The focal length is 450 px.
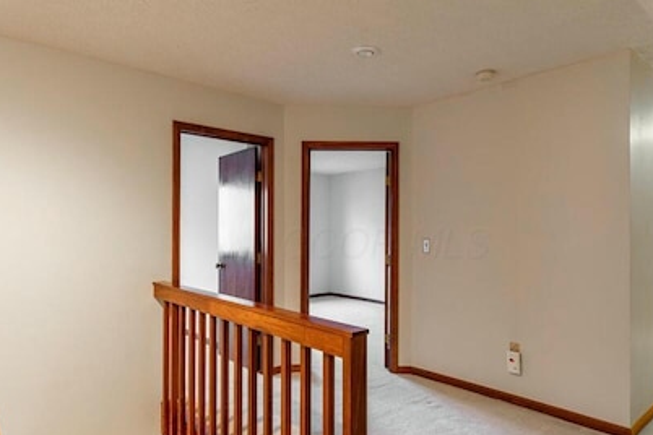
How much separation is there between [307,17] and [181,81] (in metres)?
1.36

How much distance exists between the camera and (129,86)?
3090 millimetres

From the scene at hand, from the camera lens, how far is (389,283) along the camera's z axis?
3.80 meters

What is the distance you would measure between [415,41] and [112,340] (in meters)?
2.52

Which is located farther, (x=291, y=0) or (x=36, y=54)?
(x=36, y=54)

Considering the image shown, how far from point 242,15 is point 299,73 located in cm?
81

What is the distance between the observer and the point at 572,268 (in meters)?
2.62

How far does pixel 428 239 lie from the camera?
3.65 metres

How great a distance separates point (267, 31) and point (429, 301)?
2302 millimetres

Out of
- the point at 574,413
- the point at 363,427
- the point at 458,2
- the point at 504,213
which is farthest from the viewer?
the point at 504,213

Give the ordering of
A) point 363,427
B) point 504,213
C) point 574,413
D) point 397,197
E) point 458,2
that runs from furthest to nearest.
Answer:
point 397,197, point 504,213, point 574,413, point 458,2, point 363,427

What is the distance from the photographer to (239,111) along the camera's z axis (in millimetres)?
3587

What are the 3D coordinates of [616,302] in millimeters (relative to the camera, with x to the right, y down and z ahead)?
(1682, 493, 2403)

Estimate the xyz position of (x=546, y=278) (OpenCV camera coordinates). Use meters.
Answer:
(1.43, 0.40, 2.76)

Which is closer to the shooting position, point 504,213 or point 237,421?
point 237,421

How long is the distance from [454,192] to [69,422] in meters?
2.92

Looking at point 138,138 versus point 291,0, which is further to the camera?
point 138,138

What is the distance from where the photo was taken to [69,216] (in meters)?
2.87

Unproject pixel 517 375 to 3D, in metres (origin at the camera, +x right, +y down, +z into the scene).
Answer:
(1.31, 1.08, 2.89)

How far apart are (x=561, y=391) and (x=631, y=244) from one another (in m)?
1.01

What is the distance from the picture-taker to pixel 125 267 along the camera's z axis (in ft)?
9.95

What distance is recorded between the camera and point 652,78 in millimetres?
2663

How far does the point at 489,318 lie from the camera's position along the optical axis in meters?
3.11
